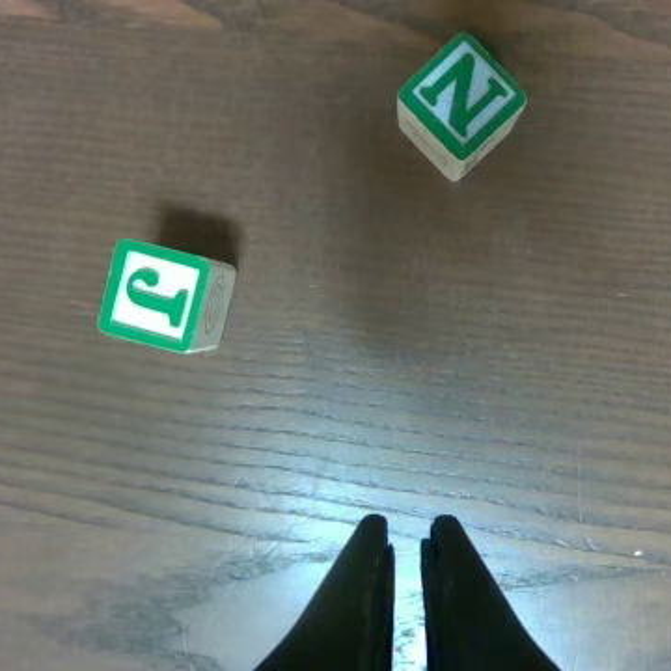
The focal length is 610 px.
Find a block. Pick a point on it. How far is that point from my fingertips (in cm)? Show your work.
Where the fingertips would meet: at (397, 550), depth ≈ 9.5 cm
Block: at (463, 101), depth ≈ 18.2 cm
Forward = object depth - fingertip depth = 18.2 - 9.5 = 8.7 cm
Right of the fingertips ≈ 1.9 cm
Down from the fingertips ≈ -10.4 cm
Straight-line distance = √(forward² + right² + down²) = √(8.7² + 1.9² + (-10.4)²) = 13.7 cm
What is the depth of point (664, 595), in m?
0.219
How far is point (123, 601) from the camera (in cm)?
22.1
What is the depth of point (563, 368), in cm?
21.5
